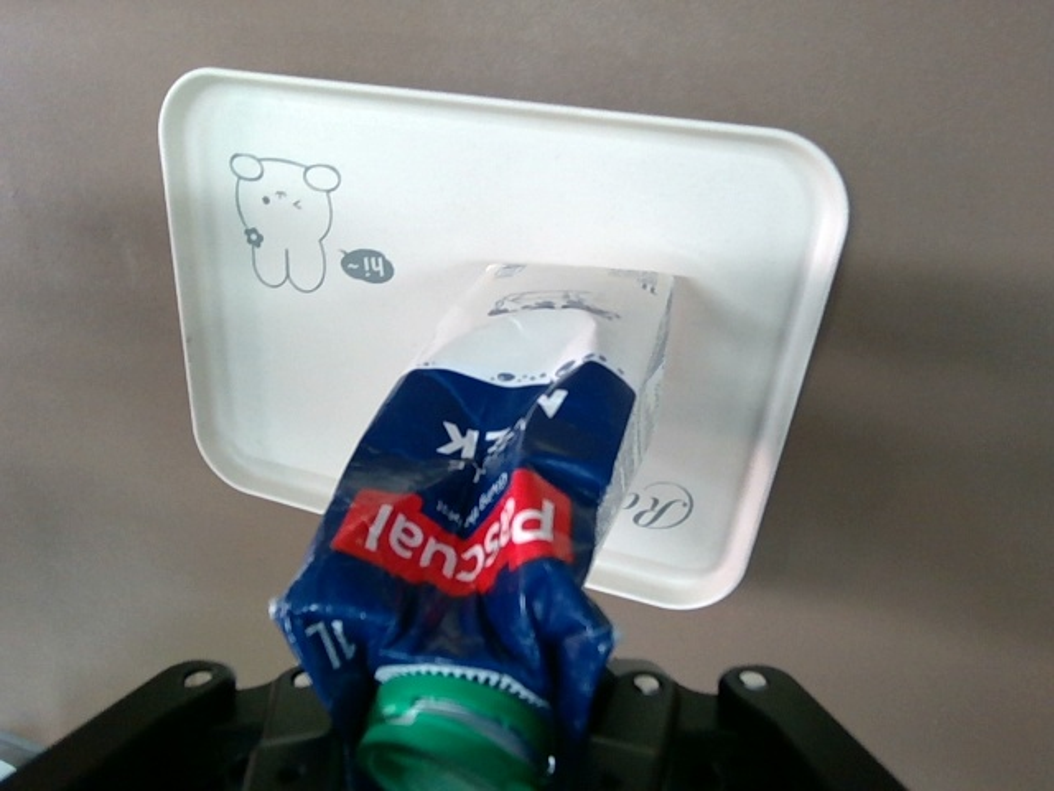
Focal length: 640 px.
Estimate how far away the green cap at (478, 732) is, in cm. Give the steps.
True size ≈ 2.7 cm
Opposite edges: (366, 732), (549, 732)
Size in pixels = 549 − 366 = 183 px
Distance from the camera = focal length × true size ÷ size in pixels = 640 × 2.7 ÷ 183 = 9.4 cm
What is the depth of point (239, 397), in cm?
36.1
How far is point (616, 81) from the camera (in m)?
0.251
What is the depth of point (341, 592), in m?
0.101
